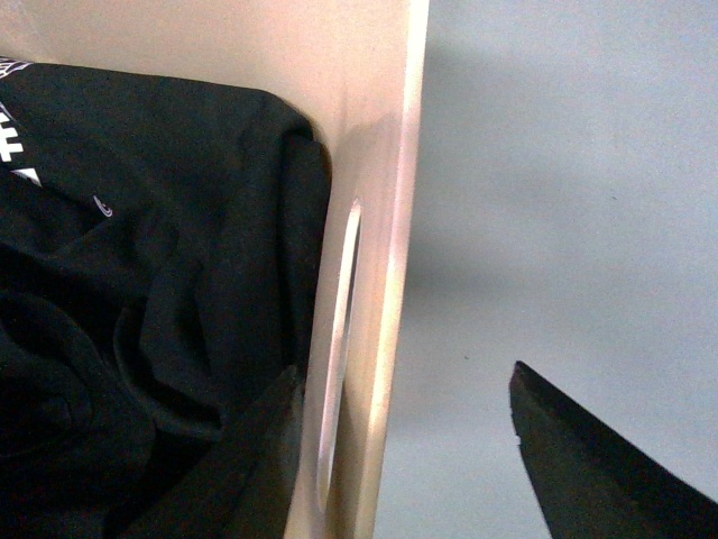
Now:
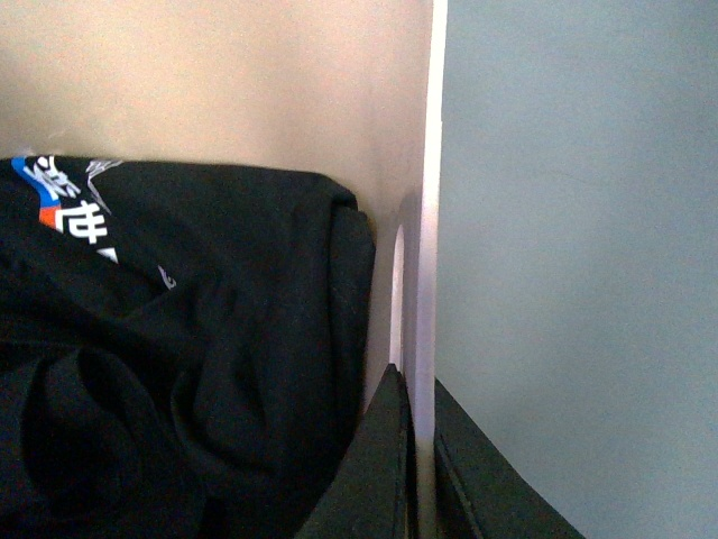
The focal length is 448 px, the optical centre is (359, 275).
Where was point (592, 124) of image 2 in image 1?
[617, 231]
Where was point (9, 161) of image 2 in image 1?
out of view
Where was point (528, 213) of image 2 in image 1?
hidden
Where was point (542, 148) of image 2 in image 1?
[551, 274]
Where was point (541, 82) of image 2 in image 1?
[554, 168]
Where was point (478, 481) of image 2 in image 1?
on the gripper
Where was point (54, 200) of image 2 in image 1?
out of view
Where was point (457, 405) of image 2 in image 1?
on the gripper
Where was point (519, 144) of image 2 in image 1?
[522, 270]
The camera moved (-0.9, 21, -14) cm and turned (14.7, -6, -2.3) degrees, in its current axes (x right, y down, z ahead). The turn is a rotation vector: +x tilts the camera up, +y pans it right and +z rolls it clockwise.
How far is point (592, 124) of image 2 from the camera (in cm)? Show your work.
Match in image 1: (617, 231)
Lens distortion: small
Without the rotation = (617, 231) rotated by (-14.7, 6, 2.3) degrees = (687, 360)
Disparity in y = 360 - 124 = 236 px
Pixels from centre = 360 - 275 = 85 px
Depth = (focal length * move down - pixels from centre * move ahead) / disparity = (448 * 21 - 85 * (-14)) / 236 = (9408 - (-1190)) / 236 = 10598 / 236 = 44.9 cm
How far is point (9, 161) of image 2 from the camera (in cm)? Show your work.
Match in image 1: out of view, so can't triangulate
Depth ~ 26.9 cm
